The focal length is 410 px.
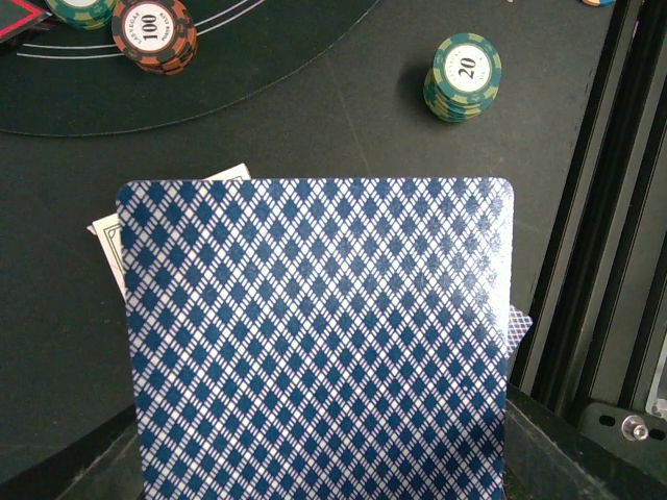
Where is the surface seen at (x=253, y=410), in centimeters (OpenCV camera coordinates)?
(-1.4, 2.7, 7.0)

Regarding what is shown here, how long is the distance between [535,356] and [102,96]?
313 millimetres

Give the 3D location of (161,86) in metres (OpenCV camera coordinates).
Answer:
(-0.102, -0.098, 0.238)

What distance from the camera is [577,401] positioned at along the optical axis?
0.261 meters

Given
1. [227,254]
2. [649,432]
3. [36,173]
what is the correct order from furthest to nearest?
[649,432]
[36,173]
[227,254]

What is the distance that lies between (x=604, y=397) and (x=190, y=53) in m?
0.332

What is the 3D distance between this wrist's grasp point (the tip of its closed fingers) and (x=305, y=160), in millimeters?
176

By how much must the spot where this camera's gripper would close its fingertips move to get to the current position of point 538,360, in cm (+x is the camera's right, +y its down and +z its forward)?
(13.4, 3.8, 17.3)

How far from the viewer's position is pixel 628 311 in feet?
0.865

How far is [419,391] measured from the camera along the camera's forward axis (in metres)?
0.073

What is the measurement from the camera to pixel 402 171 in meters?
0.252

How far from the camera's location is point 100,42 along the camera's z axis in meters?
0.235

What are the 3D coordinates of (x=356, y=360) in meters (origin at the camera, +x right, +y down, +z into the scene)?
(0.004, 0.019, 0.071)

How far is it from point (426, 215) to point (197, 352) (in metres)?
0.045

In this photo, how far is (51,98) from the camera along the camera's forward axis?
0.767 ft

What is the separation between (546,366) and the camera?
0.268m

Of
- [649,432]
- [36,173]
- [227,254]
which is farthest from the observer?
[649,432]

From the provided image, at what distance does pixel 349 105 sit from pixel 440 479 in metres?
0.218

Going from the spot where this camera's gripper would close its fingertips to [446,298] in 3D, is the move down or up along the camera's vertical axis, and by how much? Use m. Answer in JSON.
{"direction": "up", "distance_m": 0.025}

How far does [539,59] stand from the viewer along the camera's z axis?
0.847ft

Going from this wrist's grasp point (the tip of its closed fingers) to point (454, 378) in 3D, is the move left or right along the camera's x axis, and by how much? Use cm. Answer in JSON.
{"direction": "right", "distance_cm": 2.1}

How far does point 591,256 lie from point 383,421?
25.0 cm

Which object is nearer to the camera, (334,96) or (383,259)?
(383,259)

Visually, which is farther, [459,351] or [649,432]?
[649,432]

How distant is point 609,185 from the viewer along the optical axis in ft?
0.866

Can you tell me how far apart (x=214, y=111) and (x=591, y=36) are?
0.244 m

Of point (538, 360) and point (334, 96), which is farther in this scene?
point (538, 360)
